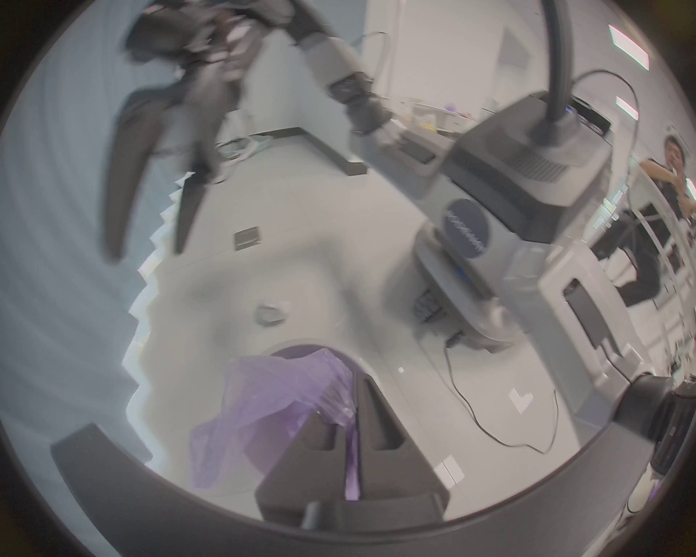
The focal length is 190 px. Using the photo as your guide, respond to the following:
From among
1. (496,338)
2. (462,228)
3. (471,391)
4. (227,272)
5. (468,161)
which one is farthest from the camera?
(227,272)

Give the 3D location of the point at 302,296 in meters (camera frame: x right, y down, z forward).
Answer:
(-0.149, 0.057, 0.597)

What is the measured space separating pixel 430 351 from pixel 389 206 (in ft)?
2.345

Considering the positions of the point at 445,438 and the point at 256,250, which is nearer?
the point at 445,438

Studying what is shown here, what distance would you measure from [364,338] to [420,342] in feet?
0.548

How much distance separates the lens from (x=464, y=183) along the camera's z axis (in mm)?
183

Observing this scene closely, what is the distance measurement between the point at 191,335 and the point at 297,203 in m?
0.726

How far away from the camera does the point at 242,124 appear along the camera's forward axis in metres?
1.259

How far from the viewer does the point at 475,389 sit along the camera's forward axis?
43.1 cm

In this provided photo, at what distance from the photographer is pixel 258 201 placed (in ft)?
2.861

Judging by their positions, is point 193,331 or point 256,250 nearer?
point 193,331

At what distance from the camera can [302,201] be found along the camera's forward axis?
2.906 ft

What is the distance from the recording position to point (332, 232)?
2.505ft

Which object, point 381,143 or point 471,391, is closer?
point 381,143

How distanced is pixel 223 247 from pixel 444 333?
2.935ft

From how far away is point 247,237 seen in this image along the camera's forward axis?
72.1 centimetres

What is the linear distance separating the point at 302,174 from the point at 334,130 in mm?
380

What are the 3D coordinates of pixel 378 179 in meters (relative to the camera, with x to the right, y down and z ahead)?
(0.191, -0.626, 1.085)

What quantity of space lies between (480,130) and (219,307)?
765 millimetres

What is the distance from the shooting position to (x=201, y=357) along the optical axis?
1.505ft

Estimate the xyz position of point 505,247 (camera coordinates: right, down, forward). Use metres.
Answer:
(0.171, -0.035, 0.166)

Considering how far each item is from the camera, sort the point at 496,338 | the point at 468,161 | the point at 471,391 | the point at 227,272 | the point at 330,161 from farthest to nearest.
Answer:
1. the point at 330,161
2. the point at 227,272
3. the point at 471,391
4. the point at 496,338
5. the point at 468,161

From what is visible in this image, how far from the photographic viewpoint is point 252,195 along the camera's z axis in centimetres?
90.9
